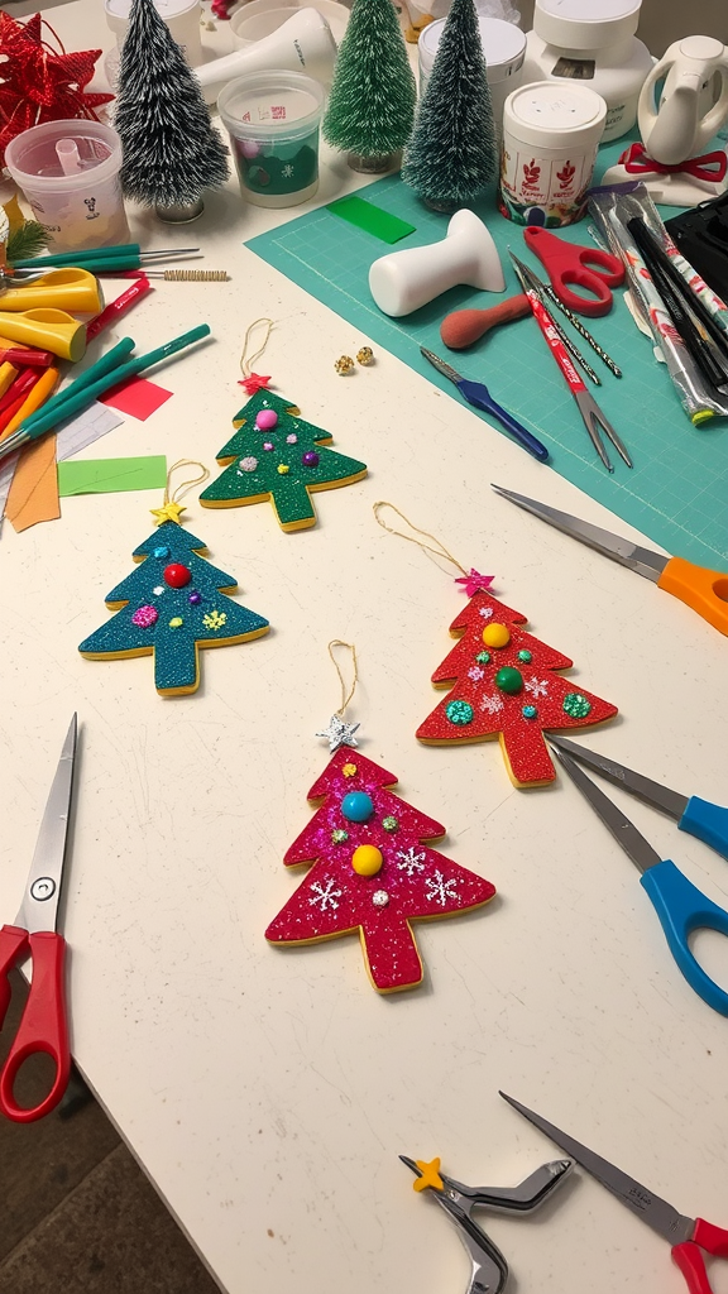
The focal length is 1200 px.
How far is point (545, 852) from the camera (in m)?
0.473
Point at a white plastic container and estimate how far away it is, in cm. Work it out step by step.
Position in the image: (550, 152)
Edges: (533, 224), (564, 82)
Apparent size = √((564 - 533)² + (224 - 82)²) = 145 px
Real size ≈ 8.1 cm
Depth = focal length · real size / apparent size = 1200 · 8.1 / 145 = 67.0 cm
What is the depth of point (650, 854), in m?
0.465
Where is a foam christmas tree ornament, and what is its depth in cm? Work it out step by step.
Position in the image: (369, 868)
Edges: (333, 715), (403, 987)
Apparent size = √((403 - 333)² + (987 - 715)²) = 281 px
Real size ≈ 10.8 cm
Depth = focal length · real size / apparent size = 1200 · 10.8 / 281 = 46.1 cm
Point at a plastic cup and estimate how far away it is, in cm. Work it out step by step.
Position in the image: (274, 135)
Edges: (267, 71), (282, 206)
Apparent size = √((282 - 267)² + (206 - 71)²) = 136 px
Real size ≈ 8.0 cm
Depth = focal length · real size / apparent size = 1200 · 8.0 / 136 = 70.6 cm
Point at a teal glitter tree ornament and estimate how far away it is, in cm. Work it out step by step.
Position in the image: (172, 609)
Edges: (157, 690), (183, 508)
Apparent size = √((183 - 157)² + (690 - 508)²) = 184 px
Real size ≈ 8.1 cm
Depth = focal length · real size / apparent size = 1200 · 8.1 / 184 = 52.8 cm
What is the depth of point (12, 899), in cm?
46.6
